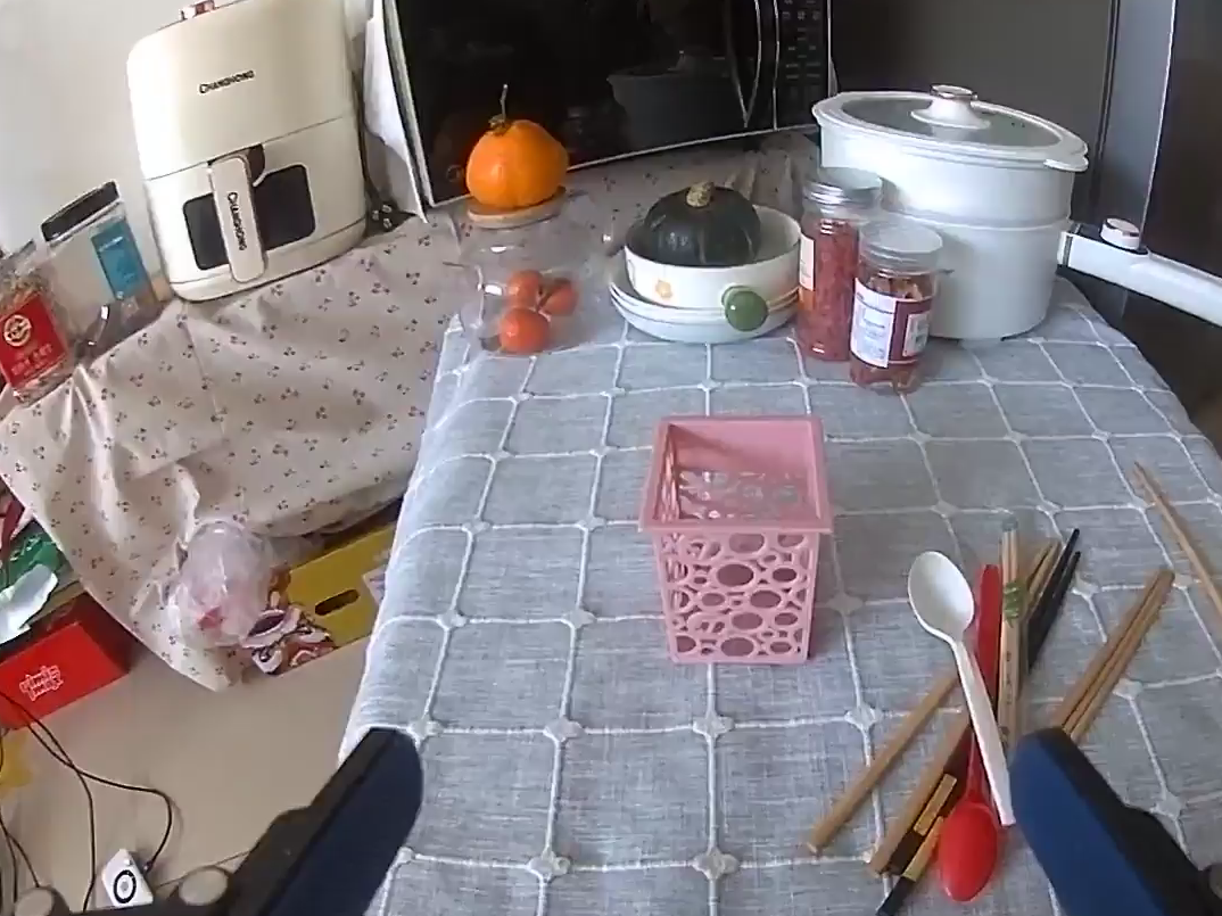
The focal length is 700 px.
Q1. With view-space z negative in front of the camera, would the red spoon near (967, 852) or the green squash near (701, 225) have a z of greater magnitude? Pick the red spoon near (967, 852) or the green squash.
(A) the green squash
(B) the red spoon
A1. (A) the green squash

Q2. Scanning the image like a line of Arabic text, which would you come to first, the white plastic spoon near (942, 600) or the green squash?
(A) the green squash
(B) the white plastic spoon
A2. (B) the white plastic spoon

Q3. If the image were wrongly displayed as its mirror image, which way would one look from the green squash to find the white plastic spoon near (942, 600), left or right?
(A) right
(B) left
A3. (B) left

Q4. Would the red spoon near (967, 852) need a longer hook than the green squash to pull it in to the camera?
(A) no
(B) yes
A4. (A) no

